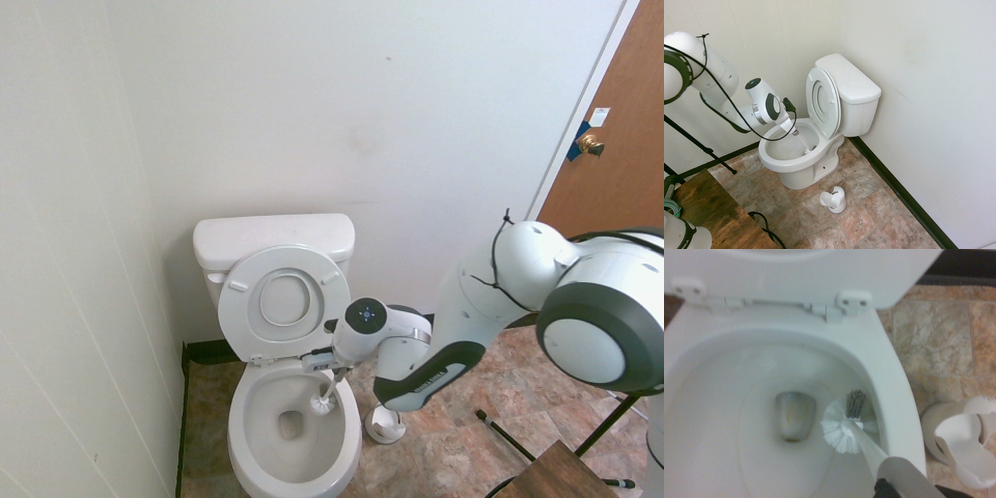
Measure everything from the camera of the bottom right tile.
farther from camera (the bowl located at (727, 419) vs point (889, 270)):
The bowl located at (727, 419)
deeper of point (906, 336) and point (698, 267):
Point (906, 336)
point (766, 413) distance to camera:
23.1 inches
